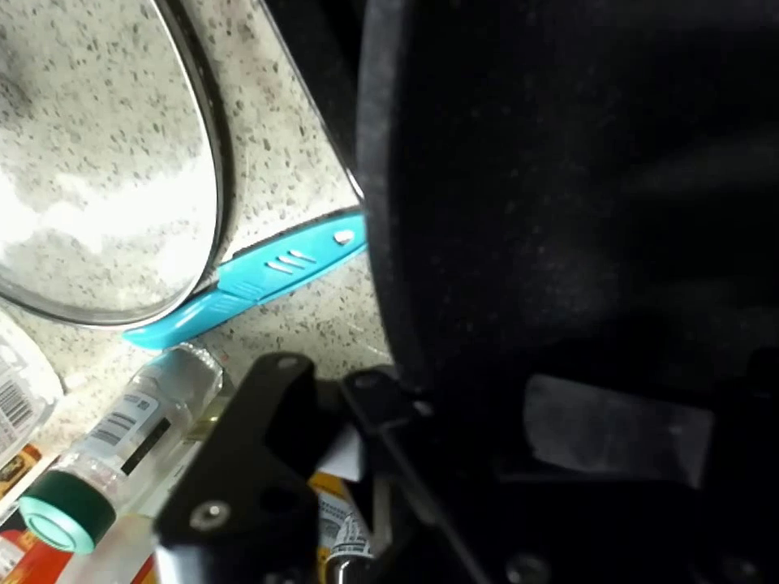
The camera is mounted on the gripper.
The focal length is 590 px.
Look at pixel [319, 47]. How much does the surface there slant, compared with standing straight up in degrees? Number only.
88

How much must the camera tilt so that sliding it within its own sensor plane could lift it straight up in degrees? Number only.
50

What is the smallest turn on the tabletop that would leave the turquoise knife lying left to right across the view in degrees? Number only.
36

